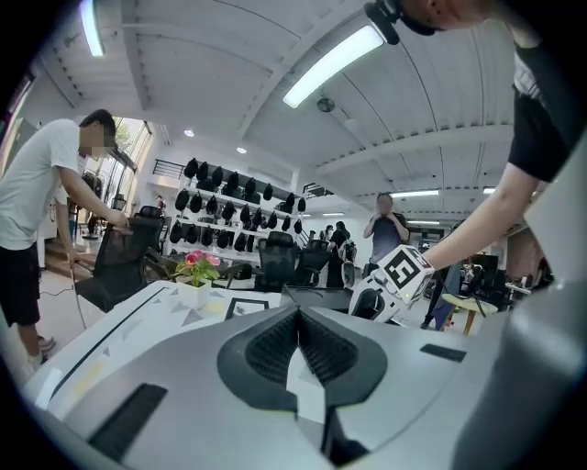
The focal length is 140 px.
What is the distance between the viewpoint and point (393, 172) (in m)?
2.468

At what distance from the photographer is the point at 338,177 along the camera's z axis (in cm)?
342.1

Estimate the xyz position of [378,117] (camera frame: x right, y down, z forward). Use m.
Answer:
(1.141, -1.639, 1.387)

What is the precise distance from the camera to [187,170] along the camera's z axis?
4.559 feet

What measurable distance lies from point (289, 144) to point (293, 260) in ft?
7.391

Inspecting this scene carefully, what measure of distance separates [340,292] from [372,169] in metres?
3.167

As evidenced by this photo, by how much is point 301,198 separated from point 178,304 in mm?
2372

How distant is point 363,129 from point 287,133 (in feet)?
4.217

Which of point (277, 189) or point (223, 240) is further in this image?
point (277, 189)

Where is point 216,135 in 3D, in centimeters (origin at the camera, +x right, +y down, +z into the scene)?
(-141.7, -183.6, 197.9)

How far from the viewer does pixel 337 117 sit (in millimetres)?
1593

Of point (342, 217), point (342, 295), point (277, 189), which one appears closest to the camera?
point (342, 295)

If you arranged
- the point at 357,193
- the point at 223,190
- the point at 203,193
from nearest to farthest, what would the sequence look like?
1. the point at 203,193
2. the point at 223,190
3. the point at 357,193

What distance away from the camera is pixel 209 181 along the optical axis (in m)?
1.640

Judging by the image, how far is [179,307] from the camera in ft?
0.847

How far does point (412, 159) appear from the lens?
189.9cm

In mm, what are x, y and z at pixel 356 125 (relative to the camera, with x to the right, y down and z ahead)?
(773, -1419, 1397)

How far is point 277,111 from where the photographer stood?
165.2 centimetres

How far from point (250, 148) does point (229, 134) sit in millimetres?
479

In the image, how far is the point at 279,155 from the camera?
2664 millimetres

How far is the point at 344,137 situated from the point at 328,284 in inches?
105.86

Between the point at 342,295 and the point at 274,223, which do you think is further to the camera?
the point at 274,223

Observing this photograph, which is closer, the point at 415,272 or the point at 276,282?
the point at 415,272
